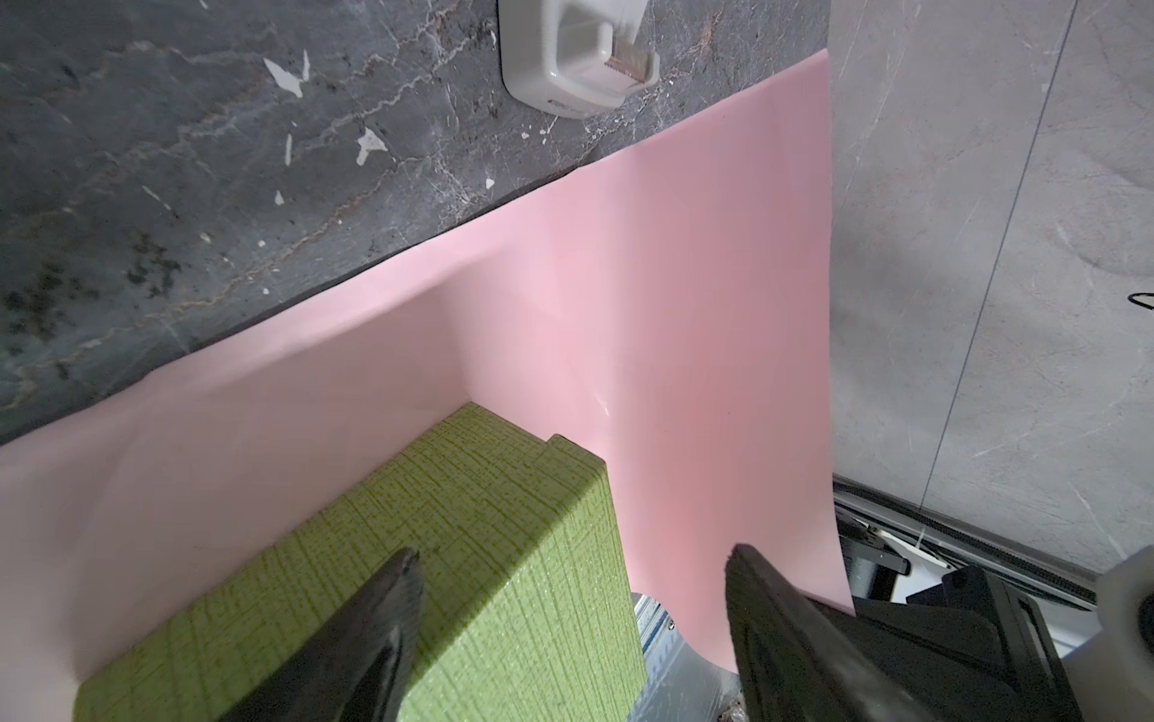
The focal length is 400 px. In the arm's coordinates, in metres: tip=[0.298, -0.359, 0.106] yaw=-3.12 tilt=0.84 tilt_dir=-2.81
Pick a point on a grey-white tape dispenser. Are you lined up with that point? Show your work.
Grey-white tape dispenser: at (580, 56)
Going straight down, the gripper lands at: (421, 460)
Gap right in the image ≈ 0.060 m
Gap up in the image ≈ 0.129 m
Image right, in the arm's axes = (cos(yaw), sin(yaw)) = (cos(-3.12), sin(-3.12)) = (-1.000, -0.022)
Image up, in the arm's axes = (-sin(yaw), cos(yaw)) = (0.022, -1.000)
Move = gap right × image right + gap up × image up = 0.060 × (-1.000, -0.022) + 0.129 × (0.022, -1.000) = (-0.057, -0.130) m
Target = tip + move = (0.298, -0.359) + (-0.057, -0.130) = (0.241, -0.489) m
Length of the move = √((-0.057)² + (-0.130)²) = 0.142 m
Lined up (within 0.02 m)? 0.142 ≥ 0.02, so no
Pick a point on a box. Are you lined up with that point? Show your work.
Box: at (437, 594)
Going straight down, the gripper lands at: (421, 460)
Gap right in the image ≈ -0.018 m (as if seen from straight overhead; perspective puts the point's pixel right of the landing spot)
Gap up in the image ≈ -0.012 m
Image right, in the arm's axes = (cos(yaw), sin(yaw)) = (cos(-3.12), sin(-3.12)) = (-1.000, -0.022)
Image up, in the arm's axes = (-sin(yaw), cos(yaw)) = (0.022, -1.000)
Move = gap right × image right + gap up × image up = -0.018 × (-1.000, -0.022) + (-0.012) × (0.022, -1.000) = (0.018, 0.012) m
Target = tip + move = (0.298, -0.359) + (0.018, 0.012) = (0.316, -0.347) m
Length of the move = √(0.018² + 0.012²) = 0.022 m
Lined up (within 0.02 m)? 0.022 ≥ 0.02, so no
